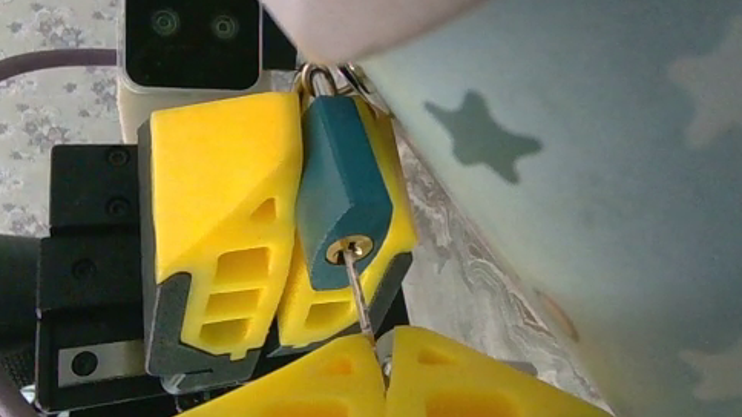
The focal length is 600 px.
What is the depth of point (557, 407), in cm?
6.7
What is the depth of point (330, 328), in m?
0.14
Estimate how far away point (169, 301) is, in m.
0.12
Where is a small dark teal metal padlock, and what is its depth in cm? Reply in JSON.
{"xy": [344, 207], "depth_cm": 9.4}
